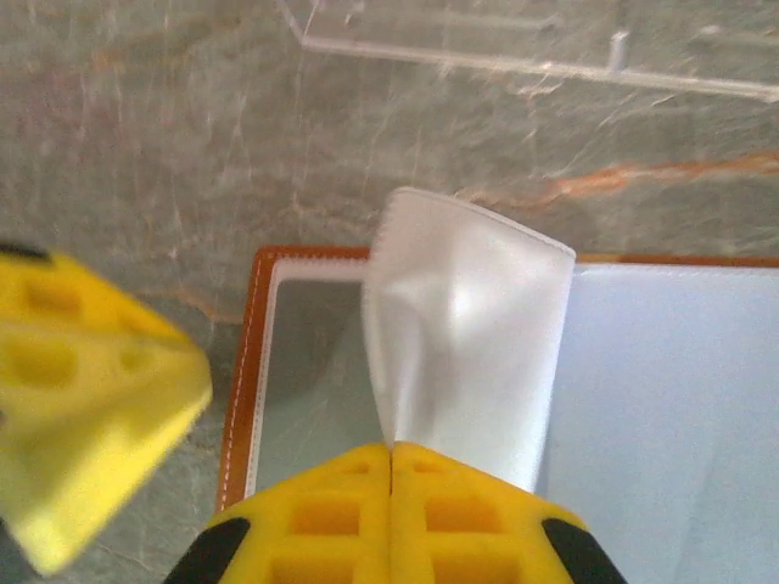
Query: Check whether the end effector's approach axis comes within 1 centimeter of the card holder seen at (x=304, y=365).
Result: no
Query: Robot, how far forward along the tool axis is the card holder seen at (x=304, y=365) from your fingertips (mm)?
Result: around 45 millimeters
